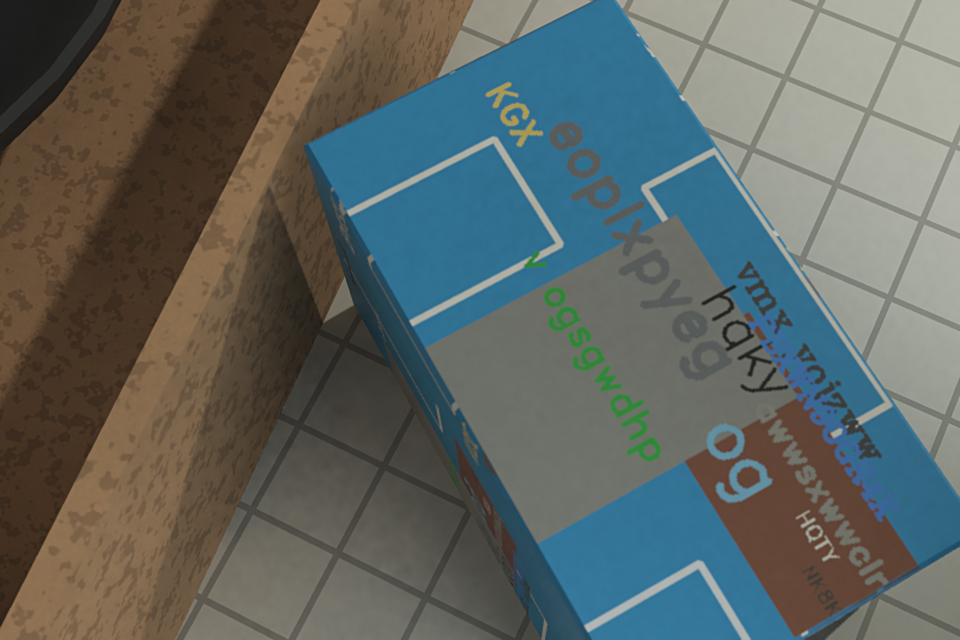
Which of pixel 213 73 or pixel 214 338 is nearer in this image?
pixel 214 338

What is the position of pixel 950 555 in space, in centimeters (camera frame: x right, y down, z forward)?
(10.1, 5.0, 29.4)

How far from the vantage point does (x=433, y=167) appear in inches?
9.37

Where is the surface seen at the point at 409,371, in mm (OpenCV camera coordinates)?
(-14, 10, 266)

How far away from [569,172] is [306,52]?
0.06 meters

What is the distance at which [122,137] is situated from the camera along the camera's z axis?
1.080 feet

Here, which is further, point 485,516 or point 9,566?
point 9,566

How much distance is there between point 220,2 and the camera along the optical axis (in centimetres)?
34.2

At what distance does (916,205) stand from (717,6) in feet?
0.23

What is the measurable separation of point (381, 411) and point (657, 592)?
0.360 feet

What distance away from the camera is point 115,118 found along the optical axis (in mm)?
331

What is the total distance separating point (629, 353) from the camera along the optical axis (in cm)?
22.6

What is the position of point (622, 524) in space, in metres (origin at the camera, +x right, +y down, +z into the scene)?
(0.022, 0.032, 0.216)

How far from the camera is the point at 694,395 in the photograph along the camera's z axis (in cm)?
22.3

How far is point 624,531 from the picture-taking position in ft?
0.71

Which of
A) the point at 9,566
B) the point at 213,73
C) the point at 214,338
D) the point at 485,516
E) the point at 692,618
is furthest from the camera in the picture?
the point at 213,73

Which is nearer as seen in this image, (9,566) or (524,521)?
(524,521)

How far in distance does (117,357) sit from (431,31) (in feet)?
0.34

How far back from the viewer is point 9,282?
1.041ft

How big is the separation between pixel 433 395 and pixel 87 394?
0.333 ft

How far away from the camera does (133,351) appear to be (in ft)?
1.02

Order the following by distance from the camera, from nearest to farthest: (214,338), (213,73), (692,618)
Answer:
(692,618) → (214,338) → (213,73)

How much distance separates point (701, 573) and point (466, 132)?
8.6 cm
